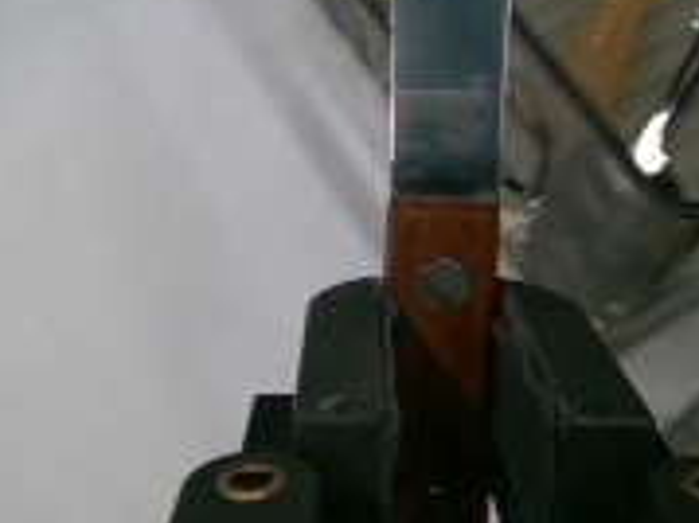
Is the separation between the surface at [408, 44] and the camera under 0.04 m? No.
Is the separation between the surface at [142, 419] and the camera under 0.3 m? Yes.
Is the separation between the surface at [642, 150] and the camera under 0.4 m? Yes.
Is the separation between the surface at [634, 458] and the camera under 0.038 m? No.
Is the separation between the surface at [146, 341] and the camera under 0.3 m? Yes.
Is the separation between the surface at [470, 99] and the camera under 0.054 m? No.
